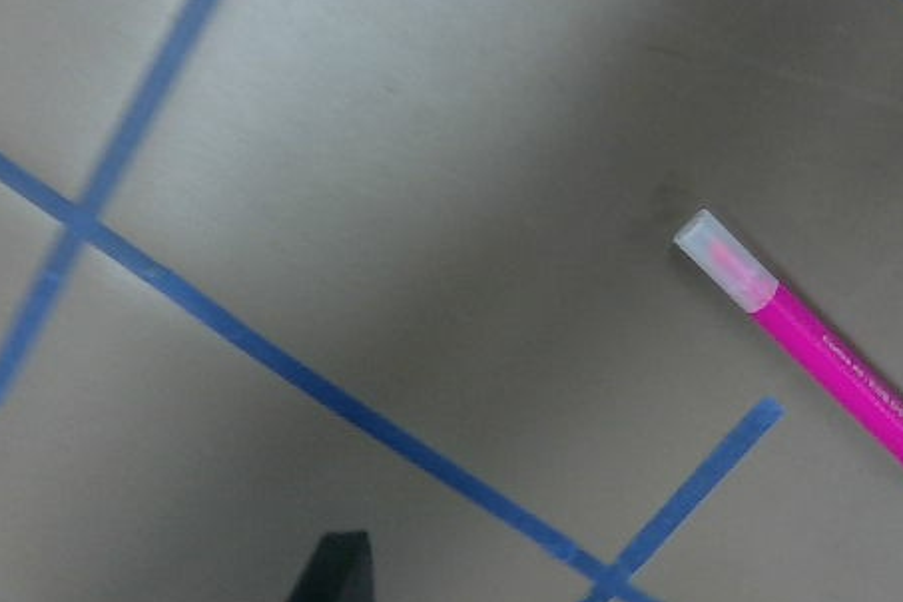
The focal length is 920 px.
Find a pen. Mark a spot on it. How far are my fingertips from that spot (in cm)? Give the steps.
Where the fingertips would meet: pixel (644, 547), depth ≈ 16.0 cm
Pen: pixel (824, 375), depth ≈ 31.8 cm
Forward = object depth - fingertip depth = 31.8 - 16.0 = 15.8 cm
Right of the fingertips ≈ 7.4 cm
Down from the fingertips ≈ -0.2 cm
Distance = sqrt(forward^2 + right^2 + down^2) = sqrt(15.8^2 + 7.4^2 + (-0.2)^2) = 17.4 cm
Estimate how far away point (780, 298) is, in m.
0.313
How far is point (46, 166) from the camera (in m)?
0.336
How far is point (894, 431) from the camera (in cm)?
32.2
